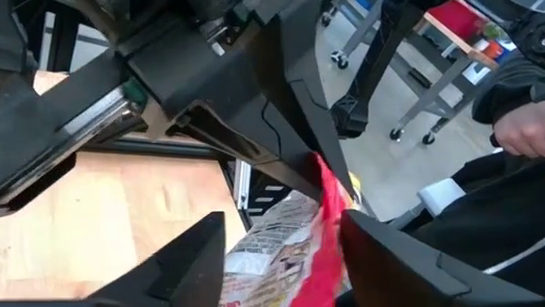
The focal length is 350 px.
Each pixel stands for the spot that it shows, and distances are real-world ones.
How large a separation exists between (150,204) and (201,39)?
1.465ft

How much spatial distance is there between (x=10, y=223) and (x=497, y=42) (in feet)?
12.245

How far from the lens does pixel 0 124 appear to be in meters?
0.079

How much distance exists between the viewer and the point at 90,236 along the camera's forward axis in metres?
0.428

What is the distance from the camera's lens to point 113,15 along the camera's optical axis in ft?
0.317

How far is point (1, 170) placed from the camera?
78 millimetres

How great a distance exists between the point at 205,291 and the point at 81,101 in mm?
66

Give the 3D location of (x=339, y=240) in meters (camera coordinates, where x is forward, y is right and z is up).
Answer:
(0.113, 0.021, -0.028)

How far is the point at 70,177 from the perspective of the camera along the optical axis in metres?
0.470

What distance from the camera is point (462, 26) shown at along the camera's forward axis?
316.4 centimetres

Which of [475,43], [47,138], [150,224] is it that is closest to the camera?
[47,138]

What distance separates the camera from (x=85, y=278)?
15.41 inches

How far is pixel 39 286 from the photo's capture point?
36.0 cm

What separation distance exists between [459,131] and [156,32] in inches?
209.80

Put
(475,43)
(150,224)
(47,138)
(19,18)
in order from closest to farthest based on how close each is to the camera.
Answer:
(47,138), (19,18), (150,224), (475,43)

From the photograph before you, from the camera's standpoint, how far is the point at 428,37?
3980 mm

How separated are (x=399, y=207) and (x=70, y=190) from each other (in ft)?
8.399

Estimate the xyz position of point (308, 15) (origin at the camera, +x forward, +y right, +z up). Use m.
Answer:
(0.127, 0.013, 0.049)

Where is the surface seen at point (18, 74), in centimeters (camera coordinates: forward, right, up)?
(39.2, -29.8, 9.2)

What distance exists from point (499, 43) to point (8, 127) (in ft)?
12.566

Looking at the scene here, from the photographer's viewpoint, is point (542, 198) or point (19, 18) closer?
point (19, 18)

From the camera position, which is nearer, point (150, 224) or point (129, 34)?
point (129, 34)

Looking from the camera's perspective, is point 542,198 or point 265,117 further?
point 542,198
